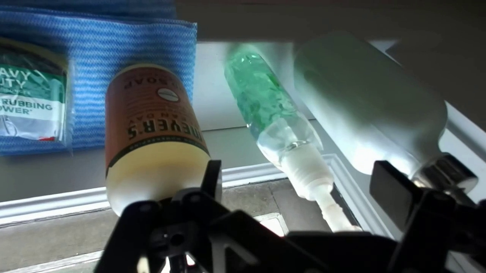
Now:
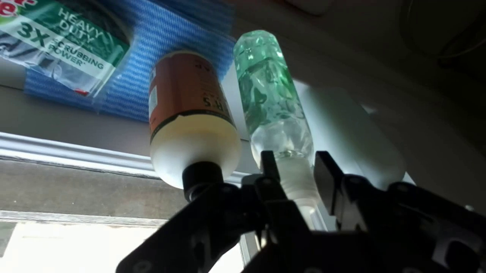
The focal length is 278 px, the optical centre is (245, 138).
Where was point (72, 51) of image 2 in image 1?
[12, 103]
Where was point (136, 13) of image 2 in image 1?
[62, 35]
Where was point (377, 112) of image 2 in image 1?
[397, 42]
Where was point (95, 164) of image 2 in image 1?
[92, 205]
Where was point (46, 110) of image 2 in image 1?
[30, 165]
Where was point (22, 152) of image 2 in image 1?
[16, 216]
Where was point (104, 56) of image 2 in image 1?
[46, 95]
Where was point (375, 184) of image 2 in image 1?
[407, 146]
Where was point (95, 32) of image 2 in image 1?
[23, 75]
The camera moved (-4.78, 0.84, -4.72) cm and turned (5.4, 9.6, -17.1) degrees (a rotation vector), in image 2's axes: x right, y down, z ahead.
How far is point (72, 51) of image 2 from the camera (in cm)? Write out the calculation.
Match in image 1: (12, 103)
Lens distortion: small
Without the rotation = (12, 103) rotated by (-5.4, -9.6, 17.1) degrees = (-53, 41)
Disparity in x = -53 - 72 = -125 px
Pixels from centre = -53 - 245 = -298 px
Depth = (focal length * move right - pixels from centre * move ahead) / disparity = (278 * (-4.78) - (-298) * (-4.72)) / (-125) = (-1328.84 - 1406.56) / (-125) = -2735.4 / (-125) = 21.9 cm
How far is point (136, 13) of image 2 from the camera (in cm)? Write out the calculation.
Match in image 1: (62, 35)
Lens distortion: small
Without the rotation = (62, 35) rotated by (-5.4, -9.6, 17.1) degrees = (37, -7)
Disparity in x = 37 - 136 = -99 px
Pixels from centre = 37 - 245 = -208 px
Depth = (focal length * move right - pixels from centre * move ahead) / disparity = (278 * (-4.78) - (-208) * (-4.72)) / (-99) = (-1328.84 - 981.76) / (-99) = -2310.6 / (-99) = 23.3 cm
